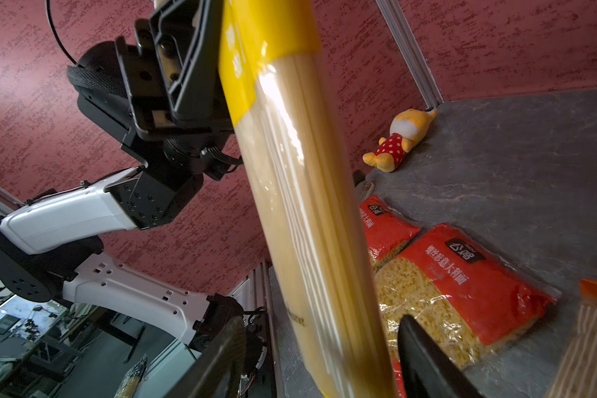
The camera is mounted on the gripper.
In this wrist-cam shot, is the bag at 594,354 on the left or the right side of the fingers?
Confirmed: right.
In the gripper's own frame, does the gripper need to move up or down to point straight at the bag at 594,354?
Go down.
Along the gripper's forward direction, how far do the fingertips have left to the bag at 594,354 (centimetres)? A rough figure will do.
I'd say 5 cm.
